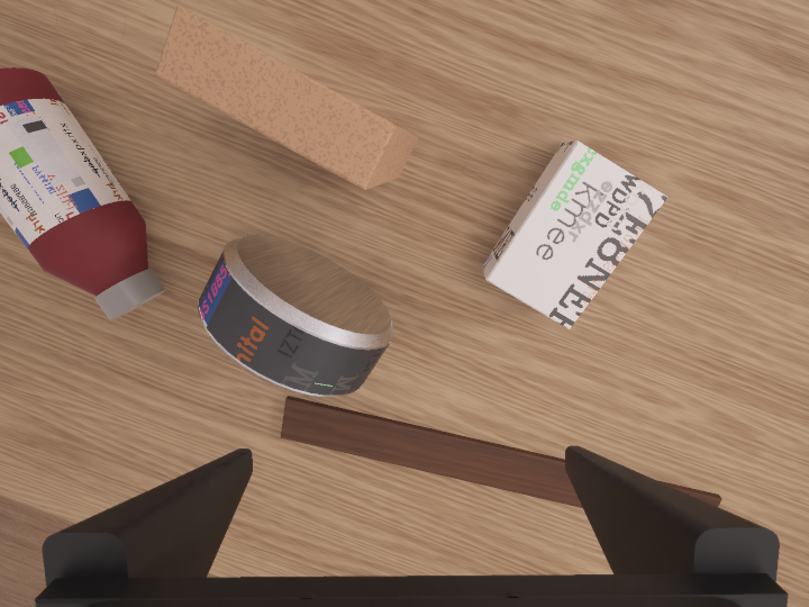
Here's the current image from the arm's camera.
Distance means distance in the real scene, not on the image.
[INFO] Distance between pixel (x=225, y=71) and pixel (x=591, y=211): 0.154 meters
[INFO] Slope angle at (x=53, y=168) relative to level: 46 degrees
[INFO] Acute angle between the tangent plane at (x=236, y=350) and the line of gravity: 78 degrees
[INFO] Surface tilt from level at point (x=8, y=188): 1 degree
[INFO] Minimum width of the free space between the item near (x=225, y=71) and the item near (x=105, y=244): 0.082 meters
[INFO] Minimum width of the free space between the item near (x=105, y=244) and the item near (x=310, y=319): 0.037 meters
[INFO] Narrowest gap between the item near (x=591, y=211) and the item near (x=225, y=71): 0.060 meters
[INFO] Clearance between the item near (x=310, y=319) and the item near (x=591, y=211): 0.048 meters
